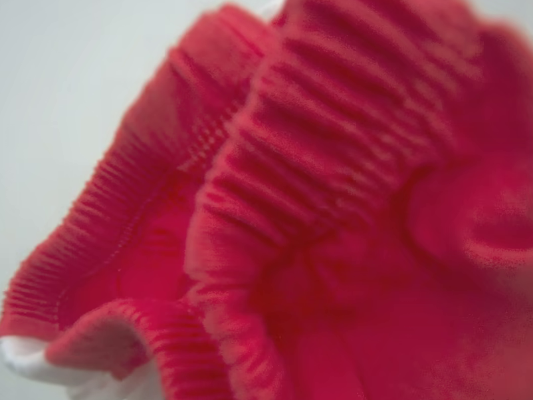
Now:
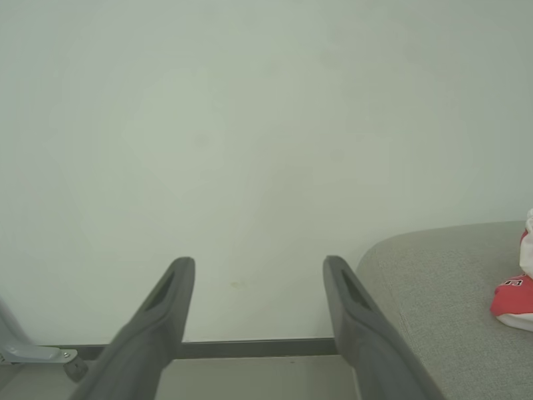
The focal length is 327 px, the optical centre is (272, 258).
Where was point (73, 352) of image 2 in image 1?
out of view
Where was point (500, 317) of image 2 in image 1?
out of view
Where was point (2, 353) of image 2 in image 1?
out of view
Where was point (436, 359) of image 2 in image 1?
out of view
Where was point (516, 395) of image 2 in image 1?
out of view
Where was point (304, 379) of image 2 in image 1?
out of view
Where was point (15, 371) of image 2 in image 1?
out of view
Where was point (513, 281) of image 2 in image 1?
out of view
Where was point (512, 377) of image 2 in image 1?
out of view
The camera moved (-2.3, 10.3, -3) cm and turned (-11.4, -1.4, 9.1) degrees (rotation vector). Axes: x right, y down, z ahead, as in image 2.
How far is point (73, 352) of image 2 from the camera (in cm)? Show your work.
Match in image 1: out of view, so can't triangulate
Depth ≈ 81.0 cm
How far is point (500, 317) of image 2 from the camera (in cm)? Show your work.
Match in image 1: out of view, so can't triangulate
Depth ≈ 31.3 cm
